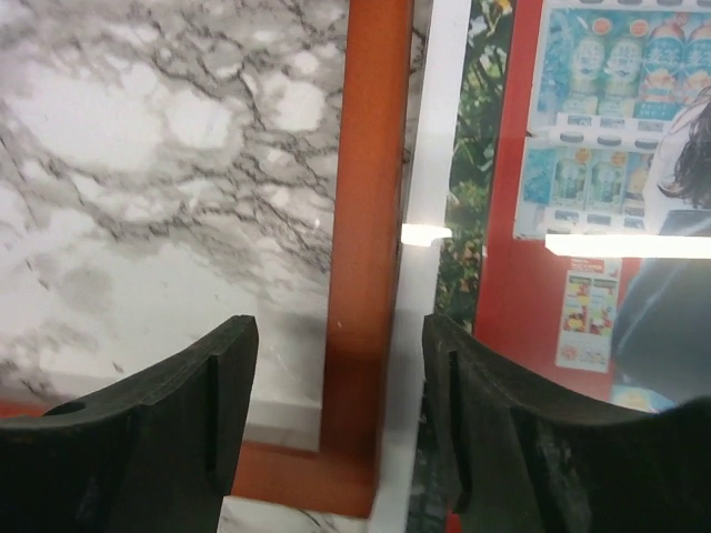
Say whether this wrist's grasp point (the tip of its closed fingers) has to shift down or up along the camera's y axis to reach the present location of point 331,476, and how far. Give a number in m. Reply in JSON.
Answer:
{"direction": "down", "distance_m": 0.054}

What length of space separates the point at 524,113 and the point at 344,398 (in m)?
0.120

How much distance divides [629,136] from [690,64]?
3.1 centimetres

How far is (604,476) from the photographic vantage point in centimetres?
4.5

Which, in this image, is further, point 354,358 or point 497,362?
point 354,358

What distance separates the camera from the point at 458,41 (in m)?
0.161

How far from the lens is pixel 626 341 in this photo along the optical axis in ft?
0.499

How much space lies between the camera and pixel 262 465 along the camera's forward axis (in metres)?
0.159

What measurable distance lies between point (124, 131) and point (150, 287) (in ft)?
0.230

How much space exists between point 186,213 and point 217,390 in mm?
111

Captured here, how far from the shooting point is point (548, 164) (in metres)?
0.156

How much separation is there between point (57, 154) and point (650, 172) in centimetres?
24.6

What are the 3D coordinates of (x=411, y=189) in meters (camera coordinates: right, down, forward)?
(0.020, -0.030, 0.166)

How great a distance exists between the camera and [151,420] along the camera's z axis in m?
0.071

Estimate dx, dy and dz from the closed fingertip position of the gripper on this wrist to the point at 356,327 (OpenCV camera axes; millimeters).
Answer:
(5, 0, 1)

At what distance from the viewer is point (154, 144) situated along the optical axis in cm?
19.0

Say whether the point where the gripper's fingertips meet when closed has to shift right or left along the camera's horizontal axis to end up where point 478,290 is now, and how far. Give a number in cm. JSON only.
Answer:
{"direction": "right", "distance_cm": 5.0}

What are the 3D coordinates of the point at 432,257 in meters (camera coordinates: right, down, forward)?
(0.028, -0.004, 0.163)

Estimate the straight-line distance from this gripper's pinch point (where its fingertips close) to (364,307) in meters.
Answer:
0.011

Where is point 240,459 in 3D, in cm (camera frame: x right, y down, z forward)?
(-4.3, 6.9, 15.7)

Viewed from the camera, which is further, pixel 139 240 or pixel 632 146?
pixel 139 240

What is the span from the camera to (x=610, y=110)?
15.3cm

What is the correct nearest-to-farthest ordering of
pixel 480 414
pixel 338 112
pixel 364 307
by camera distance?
pixel 480 414
pixel 364 307
pixel 338 112

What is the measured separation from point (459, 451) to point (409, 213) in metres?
0.094

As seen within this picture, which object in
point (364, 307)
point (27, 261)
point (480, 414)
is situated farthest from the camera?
point (27, 261)

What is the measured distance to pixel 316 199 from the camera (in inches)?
6.97
